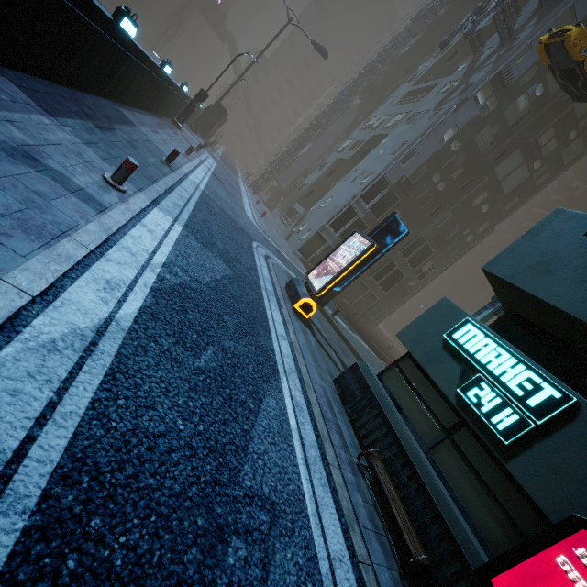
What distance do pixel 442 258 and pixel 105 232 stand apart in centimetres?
2801

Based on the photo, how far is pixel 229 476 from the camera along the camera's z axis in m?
2.98

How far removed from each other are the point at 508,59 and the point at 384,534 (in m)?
26.2

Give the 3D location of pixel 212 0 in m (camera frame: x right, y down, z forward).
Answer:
(-15.30, -55.23, 55.31)

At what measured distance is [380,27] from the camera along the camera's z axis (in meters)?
72.5

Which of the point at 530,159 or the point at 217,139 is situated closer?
the point at 530,159

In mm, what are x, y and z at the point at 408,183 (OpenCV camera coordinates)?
(8273, -7877, 21094)

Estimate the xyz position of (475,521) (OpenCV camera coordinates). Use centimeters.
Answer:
(279, 349, 450)

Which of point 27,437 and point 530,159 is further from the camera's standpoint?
point 530,159

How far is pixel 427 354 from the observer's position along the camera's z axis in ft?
20.9

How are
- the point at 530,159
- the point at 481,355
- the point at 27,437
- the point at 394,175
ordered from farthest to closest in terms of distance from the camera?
the point at 530,159 → the point at 394,175 → the point at 481,355 → the point at 27,437

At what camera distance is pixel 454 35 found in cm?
2072

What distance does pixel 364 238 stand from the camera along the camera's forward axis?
9.80m

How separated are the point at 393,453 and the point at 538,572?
2288 mm

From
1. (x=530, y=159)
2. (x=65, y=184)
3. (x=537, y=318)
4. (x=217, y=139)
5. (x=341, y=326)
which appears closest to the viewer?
(x=65, y=184)

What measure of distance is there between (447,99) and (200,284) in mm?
23611

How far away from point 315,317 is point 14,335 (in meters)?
9.84

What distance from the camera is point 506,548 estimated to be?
4.11m

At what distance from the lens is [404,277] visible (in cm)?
2534

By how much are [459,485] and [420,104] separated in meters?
27.0

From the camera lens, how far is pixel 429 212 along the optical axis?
2397cm

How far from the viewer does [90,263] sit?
3619mm

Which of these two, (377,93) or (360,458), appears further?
(377,93)
